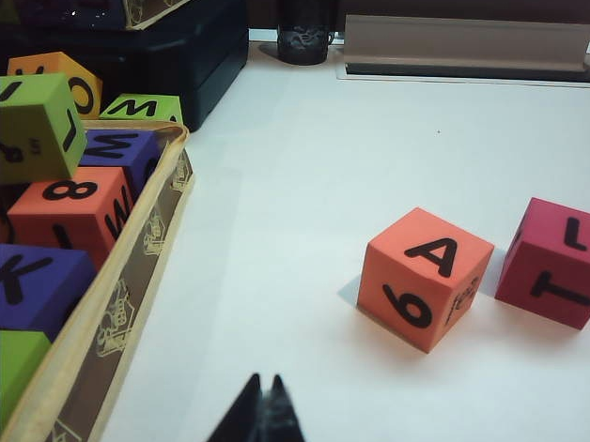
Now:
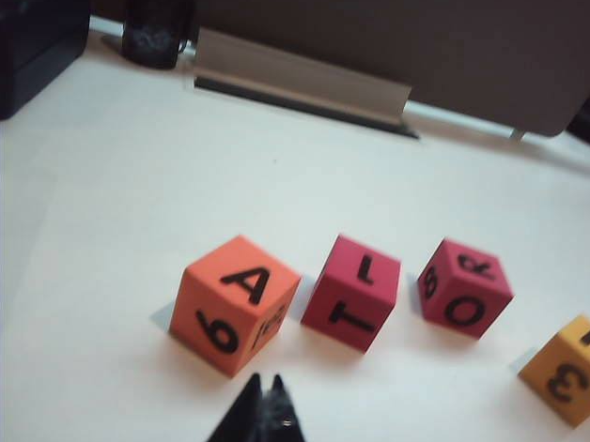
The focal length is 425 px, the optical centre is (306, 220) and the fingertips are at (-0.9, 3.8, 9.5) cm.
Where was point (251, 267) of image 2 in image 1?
[435, 238]
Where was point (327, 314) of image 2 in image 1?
[528, 287]
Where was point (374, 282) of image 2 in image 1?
[587, 248]
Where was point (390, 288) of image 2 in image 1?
out of view
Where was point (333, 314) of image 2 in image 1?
[536, 287]
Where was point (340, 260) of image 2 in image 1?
[538, 226]
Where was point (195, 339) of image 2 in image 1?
[385, 313]
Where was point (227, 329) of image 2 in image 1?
[418, 303]
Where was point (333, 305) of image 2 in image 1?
[535, 276]
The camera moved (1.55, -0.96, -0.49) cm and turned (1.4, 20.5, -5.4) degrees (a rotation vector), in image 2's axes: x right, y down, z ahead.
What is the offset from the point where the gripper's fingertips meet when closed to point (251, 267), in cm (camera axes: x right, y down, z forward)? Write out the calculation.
In image 1: (435, 238)
Lens distortion: small
Without the rotation = (435, 238) rotated by (-1.4, -20.5, 5.4) degrees = (277, 252)
Disparity in x = 277 - 251 = 26 px
Pixels from centre = 277 - 306 = -29 px
Depth = (focal length * move right - pixels from centre * move ahead) / disparity = (425 * 1.55 - (-29) * (-0.49)) / 26 = (658.75 - 14.21) / 26 = 644.54 / 26 = 24.8 cm
Right of the camera = (x - centre x) * depth / focal length = (251 - 306) * 24.8 / 425 = -3.2 cm
Down from the camera = (y - centre y) * depth / focal length = (267 - 220) * 24.8 / 425 = 2.7 cm
Offset = (right, down, depth) - fingertips = (-3.2, 2.7, 24.8) - (-0.9, 3.8, 9.5) = (-2.3, -1.1, 15.3) cm
Between the fingers? no
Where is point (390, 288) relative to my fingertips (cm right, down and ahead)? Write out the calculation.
In image 1: out of view, so can't triangulate
Depth by eye: about 28.1 cm
Right of the camera = (x - centre x) * depth / focal length = (390 - 306) * 28.1 / 425 = 5.6 cm
Down from the camera = (y - centre y) * depth / focal length = (288 - 220) * 28.1 / 425 = 4.5 cm
Offset = (right, down, depth) - fingertips = (5.6, 4.5, 28.1) - (-0.9, 3.8, 9.5) = (6.5, 0.7, 18.6) cm
Between the fingers? no
